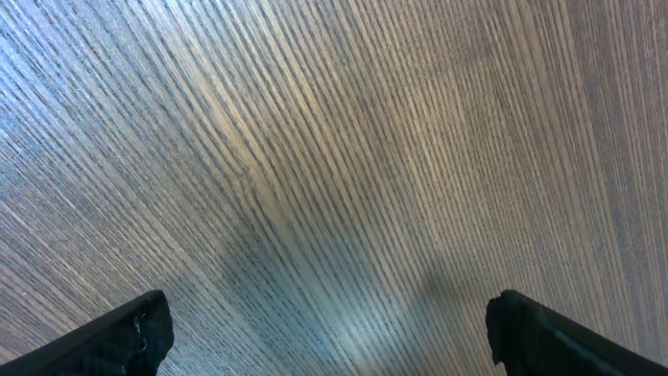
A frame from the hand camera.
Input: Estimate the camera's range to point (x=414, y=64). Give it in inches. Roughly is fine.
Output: Roughly 4 inches.
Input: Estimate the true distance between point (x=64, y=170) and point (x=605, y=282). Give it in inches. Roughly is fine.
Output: Roughly 9 inches.
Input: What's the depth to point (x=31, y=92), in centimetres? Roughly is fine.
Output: Roughly 9 centimetres.
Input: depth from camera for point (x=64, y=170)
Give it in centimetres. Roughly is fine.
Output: Roughly 10 centimetres.
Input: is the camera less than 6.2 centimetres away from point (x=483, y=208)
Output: Nope.
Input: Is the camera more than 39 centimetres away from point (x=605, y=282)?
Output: Nope.
